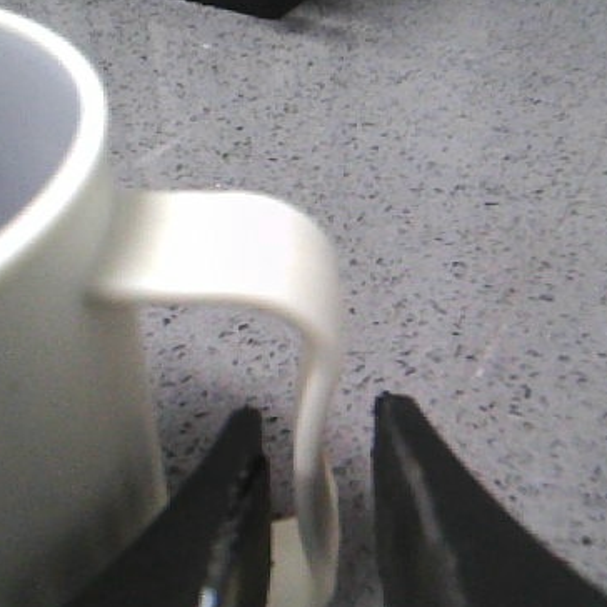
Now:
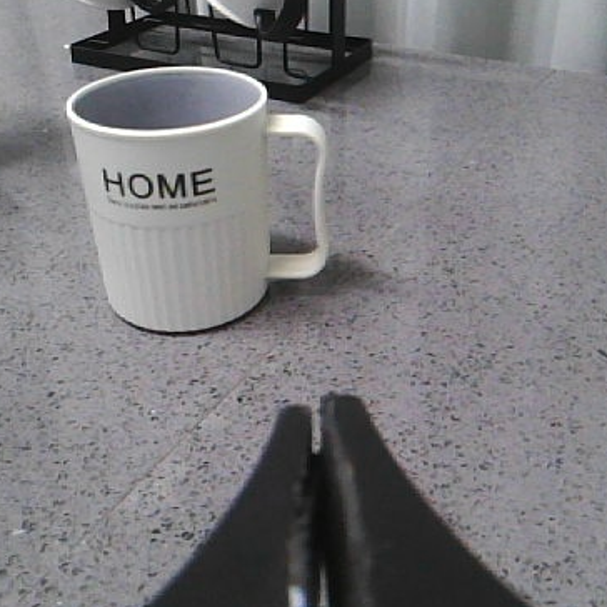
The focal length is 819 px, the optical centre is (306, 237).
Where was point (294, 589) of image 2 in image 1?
on the gripper
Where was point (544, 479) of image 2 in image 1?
out of view
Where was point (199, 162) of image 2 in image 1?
out of view
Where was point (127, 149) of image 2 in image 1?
out of view
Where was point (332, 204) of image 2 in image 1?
[340, 280]
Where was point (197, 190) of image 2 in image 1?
out of view
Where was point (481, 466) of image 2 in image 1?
out of view
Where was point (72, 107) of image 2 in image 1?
out of view
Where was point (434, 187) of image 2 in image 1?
[553, 230]
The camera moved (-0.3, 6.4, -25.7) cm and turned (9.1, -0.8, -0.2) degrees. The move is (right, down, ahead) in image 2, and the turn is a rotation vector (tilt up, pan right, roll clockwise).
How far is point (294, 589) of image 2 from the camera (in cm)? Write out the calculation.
In image 1: it moves with the camera, so can't triangulate
Depth ≈ 7.2 cm
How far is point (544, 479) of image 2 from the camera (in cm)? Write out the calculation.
In image 1: out of view, so can't triangulate
Depth ≈ 28.4 cm
